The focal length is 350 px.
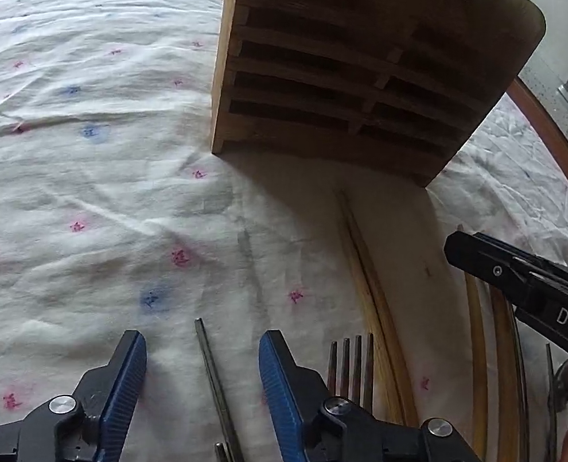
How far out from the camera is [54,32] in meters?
0.196

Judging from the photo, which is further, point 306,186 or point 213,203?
point 306,186

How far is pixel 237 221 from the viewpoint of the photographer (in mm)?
154

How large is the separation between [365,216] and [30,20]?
0.984 feet

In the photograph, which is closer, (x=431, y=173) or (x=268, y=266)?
(x=268, y=266)

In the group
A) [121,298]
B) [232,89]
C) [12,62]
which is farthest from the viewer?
[12,62]

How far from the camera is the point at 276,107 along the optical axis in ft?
0.514

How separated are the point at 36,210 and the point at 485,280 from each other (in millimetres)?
216

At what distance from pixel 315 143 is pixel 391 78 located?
0.053 meters

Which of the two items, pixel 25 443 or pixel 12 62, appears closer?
pixel 25 443

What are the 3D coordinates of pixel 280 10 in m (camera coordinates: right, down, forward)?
(0.003, -0.082, 0.115)

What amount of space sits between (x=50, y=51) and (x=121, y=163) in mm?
129

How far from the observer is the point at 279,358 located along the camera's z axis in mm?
101

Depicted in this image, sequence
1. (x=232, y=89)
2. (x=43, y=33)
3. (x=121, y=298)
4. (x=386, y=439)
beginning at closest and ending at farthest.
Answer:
1. (x=386, y=439)
2. (x=121, y=298)
3. (x=232, y=89)
4. (x=43, y=33)

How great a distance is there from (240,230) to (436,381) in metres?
0.117

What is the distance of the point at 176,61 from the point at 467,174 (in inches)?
8.77

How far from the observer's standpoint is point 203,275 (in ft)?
0.445

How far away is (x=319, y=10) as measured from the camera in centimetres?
11.6

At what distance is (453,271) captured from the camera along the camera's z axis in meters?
0.185

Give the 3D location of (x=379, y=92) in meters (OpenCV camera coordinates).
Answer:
(0.047, -0.064, 0.153)

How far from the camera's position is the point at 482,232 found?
215mm

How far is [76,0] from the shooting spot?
0.764 feet

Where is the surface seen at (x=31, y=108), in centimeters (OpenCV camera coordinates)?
(-13.5, -7.3, 15.2)
